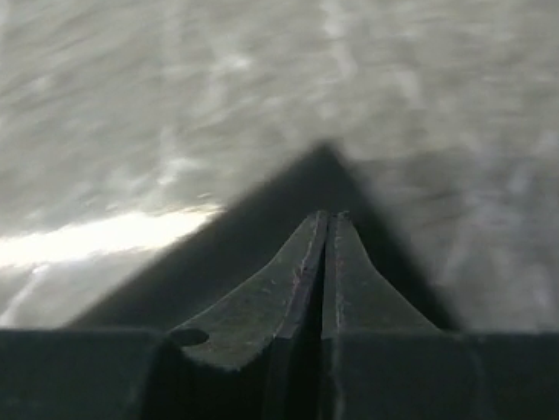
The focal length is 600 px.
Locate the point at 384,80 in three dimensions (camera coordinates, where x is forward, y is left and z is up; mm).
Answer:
(331, -59, 73)

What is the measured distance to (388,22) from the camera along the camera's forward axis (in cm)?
32.9

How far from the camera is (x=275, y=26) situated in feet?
1.12

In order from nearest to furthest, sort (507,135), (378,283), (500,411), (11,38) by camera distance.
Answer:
(500,411) → (378,283) → (507,135) → (11,38)

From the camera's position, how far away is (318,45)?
13.26 inches

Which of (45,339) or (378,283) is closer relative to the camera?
(45,339)

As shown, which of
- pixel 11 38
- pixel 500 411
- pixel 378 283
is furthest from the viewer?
pixel 11 38

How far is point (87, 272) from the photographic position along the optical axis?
366mm

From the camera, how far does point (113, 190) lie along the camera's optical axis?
1.186 ft

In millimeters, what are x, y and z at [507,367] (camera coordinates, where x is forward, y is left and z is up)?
(32, -12, -9)

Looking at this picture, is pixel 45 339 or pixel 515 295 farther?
pixel 515 295

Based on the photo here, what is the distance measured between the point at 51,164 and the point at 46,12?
0.09 meters

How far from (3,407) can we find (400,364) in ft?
0.07

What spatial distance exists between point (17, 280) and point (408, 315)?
33.5 centimetres

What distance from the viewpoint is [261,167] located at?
345mm

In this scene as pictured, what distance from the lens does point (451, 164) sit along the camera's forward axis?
32.5 cm

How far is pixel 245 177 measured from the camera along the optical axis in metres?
0.35

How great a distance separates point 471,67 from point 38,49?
10.05 inches

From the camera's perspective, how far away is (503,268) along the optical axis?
0.32m

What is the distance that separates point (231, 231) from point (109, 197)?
0.07m

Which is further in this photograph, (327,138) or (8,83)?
(8,83)

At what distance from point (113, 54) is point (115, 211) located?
0.09 m

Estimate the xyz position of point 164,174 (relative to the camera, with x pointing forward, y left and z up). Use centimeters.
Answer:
(35.6, 6.6, 2.1)
